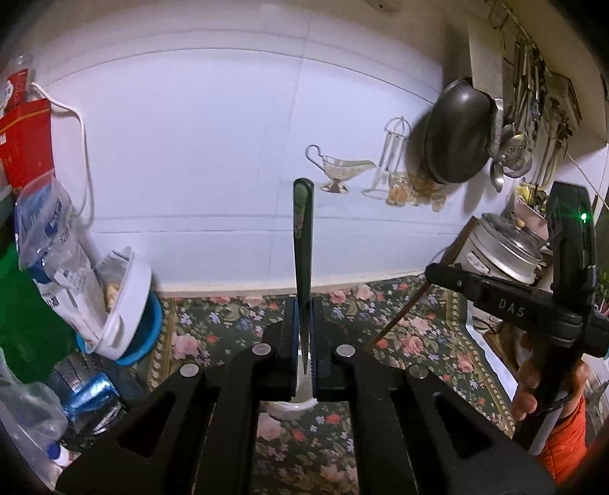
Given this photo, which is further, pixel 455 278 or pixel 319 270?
pixel 319 270

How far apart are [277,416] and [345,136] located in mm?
448

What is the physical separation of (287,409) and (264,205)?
306mm

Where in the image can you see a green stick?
(303, 244)

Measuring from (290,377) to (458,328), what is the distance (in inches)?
24.74

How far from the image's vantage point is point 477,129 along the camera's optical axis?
0.298m

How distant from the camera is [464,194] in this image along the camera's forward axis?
495 mm

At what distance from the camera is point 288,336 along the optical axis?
8.7 cm

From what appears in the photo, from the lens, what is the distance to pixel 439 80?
1.003 ft

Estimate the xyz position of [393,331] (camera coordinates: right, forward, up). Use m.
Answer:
(0.198, 0.474, -0.194)

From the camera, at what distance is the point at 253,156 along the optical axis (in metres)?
0.325

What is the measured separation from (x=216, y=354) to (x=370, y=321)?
0.330 m

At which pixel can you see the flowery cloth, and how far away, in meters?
(419,335), 0.474 meters

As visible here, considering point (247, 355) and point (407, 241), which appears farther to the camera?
point (407, 241)

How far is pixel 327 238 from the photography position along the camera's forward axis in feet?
1.497

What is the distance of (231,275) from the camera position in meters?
0.443

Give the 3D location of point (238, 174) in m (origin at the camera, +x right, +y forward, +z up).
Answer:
(-0.101, 0.334, 0.108)

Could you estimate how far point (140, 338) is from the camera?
296 mm

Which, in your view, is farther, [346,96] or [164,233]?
[164,233]
